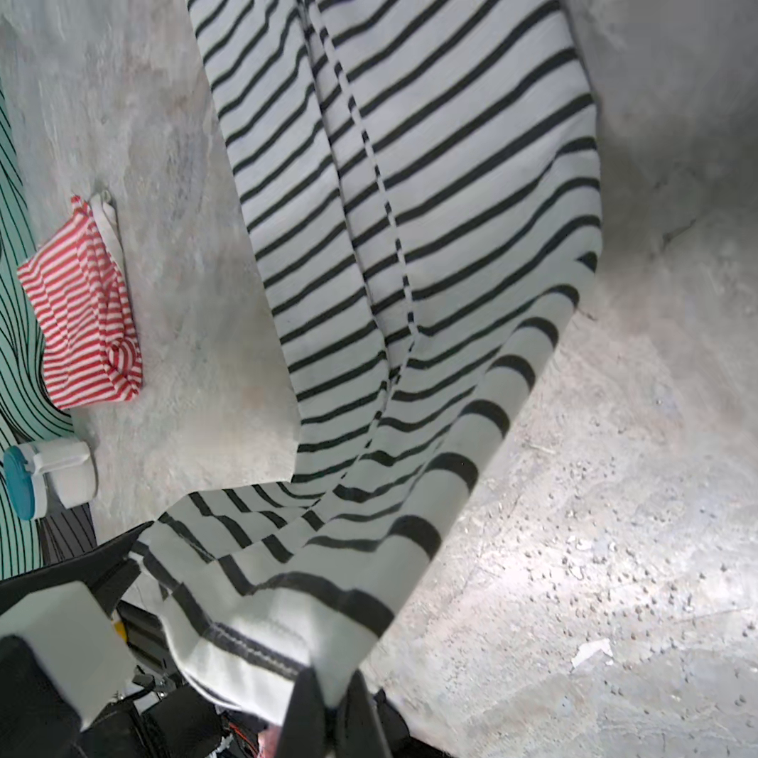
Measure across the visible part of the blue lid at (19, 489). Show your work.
Real size ≈ 8.3 cm
Edge pixels: (10, 447), (27, 520)
Size in the image = sqrt((27 - 10)^2 + (520 - 447)^2) = 75 px
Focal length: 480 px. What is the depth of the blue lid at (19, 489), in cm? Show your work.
Distance = focal length * real size / size in the image = 480 * 8.3 / 75 = 53.1 cm
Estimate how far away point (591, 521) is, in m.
0.209
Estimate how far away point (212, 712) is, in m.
0.447
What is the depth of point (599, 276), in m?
0.190
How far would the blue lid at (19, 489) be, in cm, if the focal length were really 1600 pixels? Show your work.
Distance = focal length * real size / size in the image = 1600 * 8.3 / 75 = 177.1 cm
